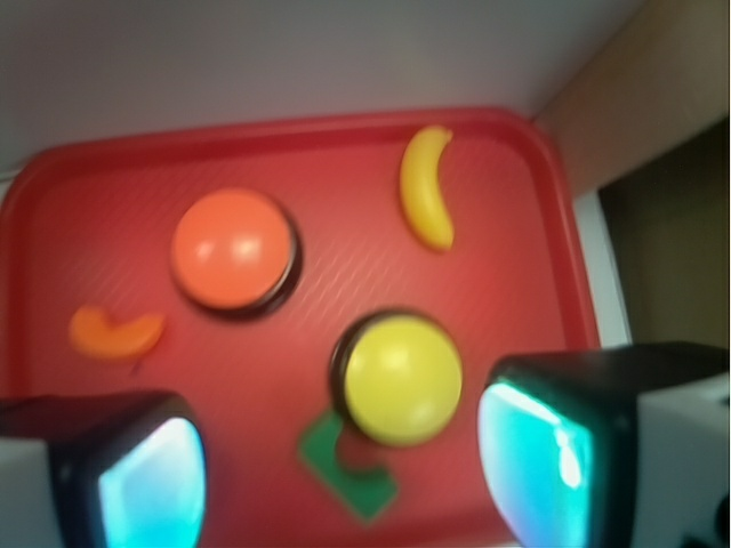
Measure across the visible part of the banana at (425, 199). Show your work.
Real size ≈ 8.6 cm
Edge pixels: (424, 128), (427, 245)
Size in pixels = sqrt((427 - 424)^2 + (245 - 128)^2) = 117 px
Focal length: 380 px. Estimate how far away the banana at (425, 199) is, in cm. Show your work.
Distance from the camera = focal length * real size / size in pixels = 380 * 8.6 / 117 = 27.9 cm
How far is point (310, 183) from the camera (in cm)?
27.7
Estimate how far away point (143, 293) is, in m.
0.25
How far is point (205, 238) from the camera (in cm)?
23.1
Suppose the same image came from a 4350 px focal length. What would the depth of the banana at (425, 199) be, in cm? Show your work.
Distance from the camera = focal length * real size / size in pixels = 4350 * 8.6 / 117 = 319.7 cm
